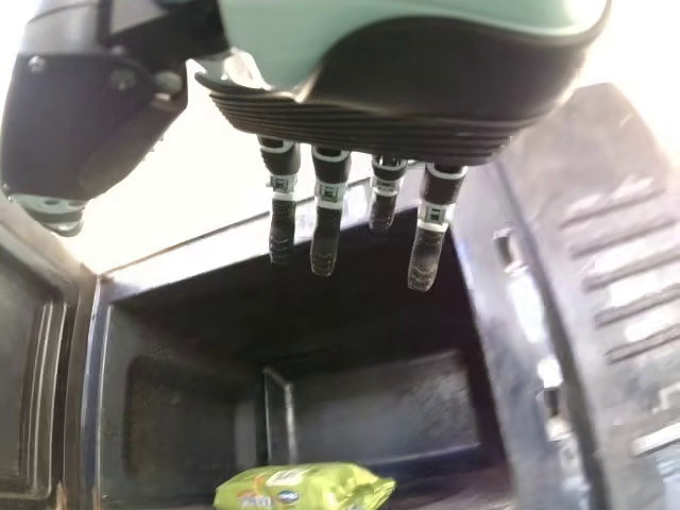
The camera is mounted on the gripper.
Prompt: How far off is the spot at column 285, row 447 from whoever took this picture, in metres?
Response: Around 0.434 m.

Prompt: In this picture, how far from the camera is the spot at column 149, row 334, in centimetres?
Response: Around 33.4 cm.

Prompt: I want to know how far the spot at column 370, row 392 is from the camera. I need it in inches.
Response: Around 18.3 in.

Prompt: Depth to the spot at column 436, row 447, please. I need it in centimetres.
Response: Around 40.3 cm.

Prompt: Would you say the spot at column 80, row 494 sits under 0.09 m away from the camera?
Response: No.

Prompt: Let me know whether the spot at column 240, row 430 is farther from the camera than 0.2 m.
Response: Yes.

